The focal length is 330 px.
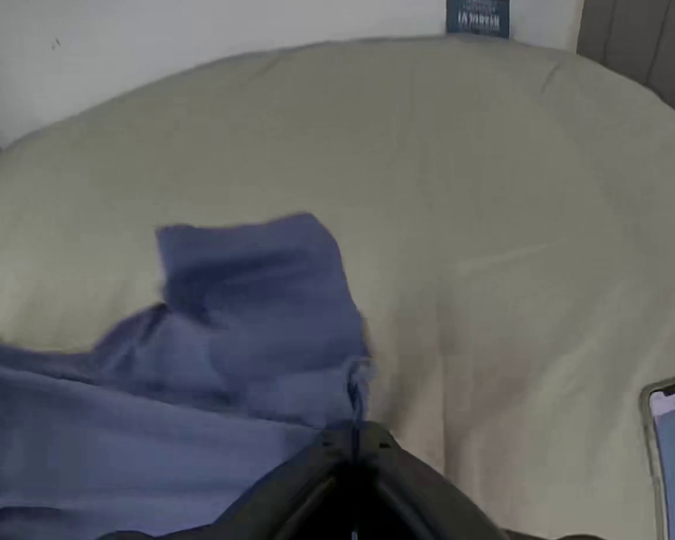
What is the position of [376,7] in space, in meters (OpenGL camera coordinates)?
(0.086, 0.674, -0.677)

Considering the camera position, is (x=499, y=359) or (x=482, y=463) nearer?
(x=482, y=463)

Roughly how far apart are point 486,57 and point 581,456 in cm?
66.6

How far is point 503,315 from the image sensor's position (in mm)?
203

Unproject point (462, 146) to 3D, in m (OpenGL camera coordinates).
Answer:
(0.132, 0.133, -0.323)

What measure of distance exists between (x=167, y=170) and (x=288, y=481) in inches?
16.16

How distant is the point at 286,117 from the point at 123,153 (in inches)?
11.18

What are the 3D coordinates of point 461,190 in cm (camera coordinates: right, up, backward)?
(11.0, 7.2, -27.9)

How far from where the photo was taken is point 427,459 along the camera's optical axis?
0.525ft

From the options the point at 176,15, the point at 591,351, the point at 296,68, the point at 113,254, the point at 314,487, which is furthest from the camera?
the point at 176,15

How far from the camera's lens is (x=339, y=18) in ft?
2.306

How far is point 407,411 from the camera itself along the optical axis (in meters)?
0.178

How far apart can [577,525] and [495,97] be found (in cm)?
48.4

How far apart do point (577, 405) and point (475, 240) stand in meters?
0.143

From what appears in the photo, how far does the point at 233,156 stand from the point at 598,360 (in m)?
0.407

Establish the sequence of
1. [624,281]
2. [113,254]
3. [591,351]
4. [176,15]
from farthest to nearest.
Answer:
[176,15] → [113,254] → [624,281] → [591,351]

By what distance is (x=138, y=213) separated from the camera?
13.06 inches

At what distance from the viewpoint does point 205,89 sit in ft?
1.948

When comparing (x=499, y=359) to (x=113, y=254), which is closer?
(x=499, y=359)

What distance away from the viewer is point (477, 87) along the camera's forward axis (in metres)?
0.422

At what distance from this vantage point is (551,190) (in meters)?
0.265

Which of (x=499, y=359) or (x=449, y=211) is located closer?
(x=499, y=359)

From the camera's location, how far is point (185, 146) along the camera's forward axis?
41.4 cm
